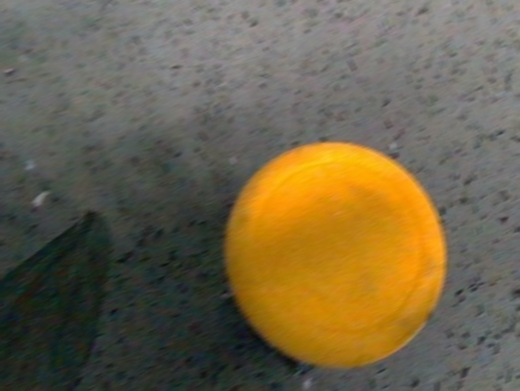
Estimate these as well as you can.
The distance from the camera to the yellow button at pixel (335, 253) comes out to 9.0 centimeters.
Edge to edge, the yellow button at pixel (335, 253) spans 3.6 centimeters.
